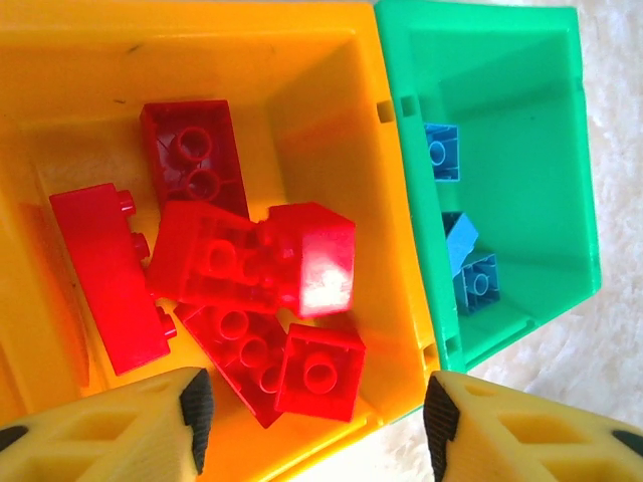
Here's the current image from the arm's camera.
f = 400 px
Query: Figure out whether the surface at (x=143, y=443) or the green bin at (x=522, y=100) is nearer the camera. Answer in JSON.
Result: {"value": "surface at (x=143, y=443)"}
